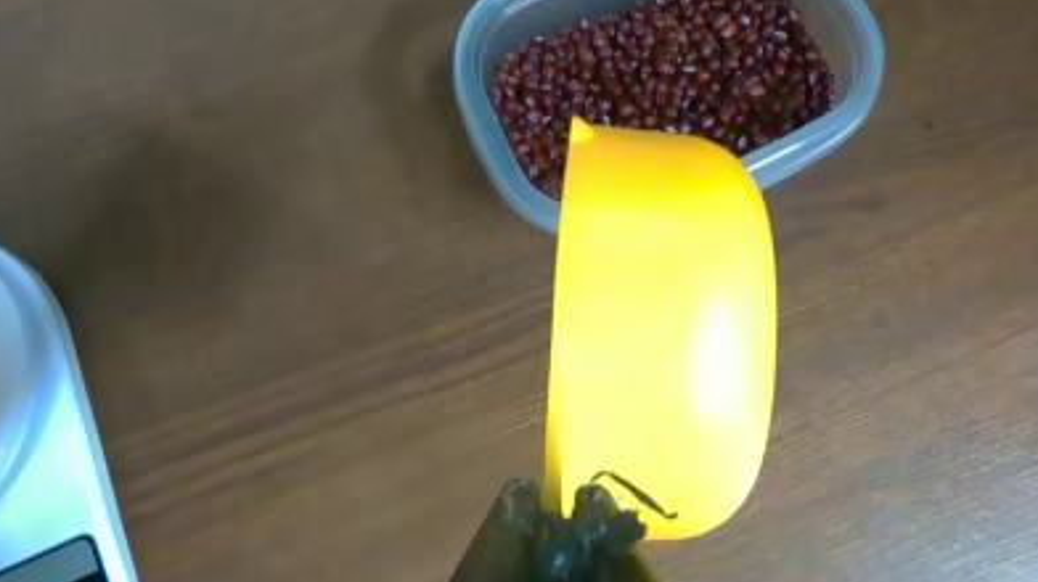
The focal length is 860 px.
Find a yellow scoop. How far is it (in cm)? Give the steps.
Pixel: (663, 355)
Edges: (555, 326), (774, 338)
Apparent size = sqrt((774 - 555)^2 + (338 - 326)^2) = 219 px
True size: about 2.5 cm
Depth = focal length * true size / apparent size = 860 * 2.5 / 219 = 9.8 cm
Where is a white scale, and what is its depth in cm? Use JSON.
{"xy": [22, 490], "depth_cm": 33.8}
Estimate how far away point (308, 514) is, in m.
0.353
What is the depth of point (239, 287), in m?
0.387
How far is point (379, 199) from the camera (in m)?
0.398
